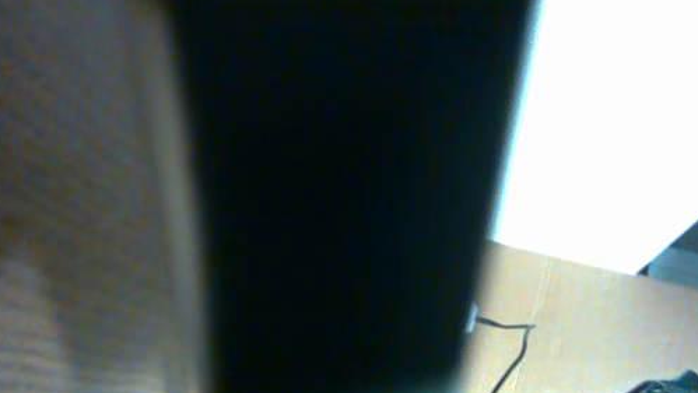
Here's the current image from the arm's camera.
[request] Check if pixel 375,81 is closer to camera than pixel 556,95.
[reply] yes
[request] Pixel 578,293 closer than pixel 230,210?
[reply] no
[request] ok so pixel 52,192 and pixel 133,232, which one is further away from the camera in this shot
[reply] pixel 133,232
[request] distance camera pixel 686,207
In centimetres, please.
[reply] 78 cm
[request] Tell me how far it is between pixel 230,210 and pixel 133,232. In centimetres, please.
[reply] 4 cm
